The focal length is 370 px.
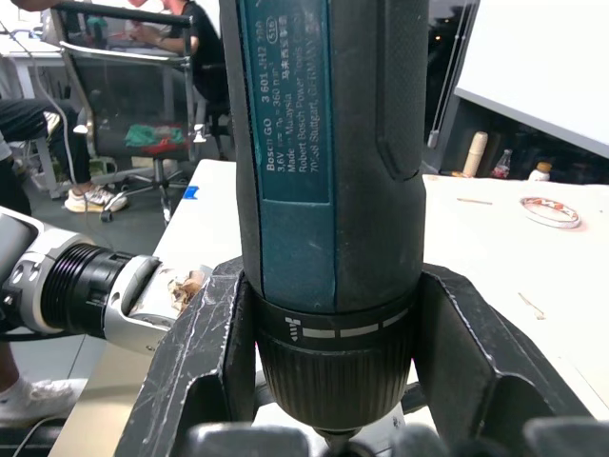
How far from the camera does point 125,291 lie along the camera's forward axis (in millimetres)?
219

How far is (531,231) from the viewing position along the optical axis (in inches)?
21.57

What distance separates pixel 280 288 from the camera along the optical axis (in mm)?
70

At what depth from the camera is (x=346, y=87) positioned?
0.192 feet

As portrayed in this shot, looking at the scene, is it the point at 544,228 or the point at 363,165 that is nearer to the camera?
the point at 363,165

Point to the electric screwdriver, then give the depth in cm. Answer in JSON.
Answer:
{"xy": [328, 190], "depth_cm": 6.3}

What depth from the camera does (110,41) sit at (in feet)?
4.332

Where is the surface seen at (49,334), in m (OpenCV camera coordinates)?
(-0.183, 0.077, 0.262)

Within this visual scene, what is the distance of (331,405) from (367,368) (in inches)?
0.48

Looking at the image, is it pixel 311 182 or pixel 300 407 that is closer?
pixel 311 182

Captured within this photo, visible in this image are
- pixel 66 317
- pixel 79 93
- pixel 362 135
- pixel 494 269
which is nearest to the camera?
pixel 362 135

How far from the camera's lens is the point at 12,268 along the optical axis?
0.757ft

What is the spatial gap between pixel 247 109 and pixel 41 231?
0.812 ft

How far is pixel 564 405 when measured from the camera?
0.055 meters

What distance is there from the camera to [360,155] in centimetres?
6.1

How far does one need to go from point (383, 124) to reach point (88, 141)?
5.606 feet

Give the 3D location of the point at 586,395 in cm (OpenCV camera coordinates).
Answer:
(22.7, 13.7, 29.9)

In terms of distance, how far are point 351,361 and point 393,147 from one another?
4.2 cm
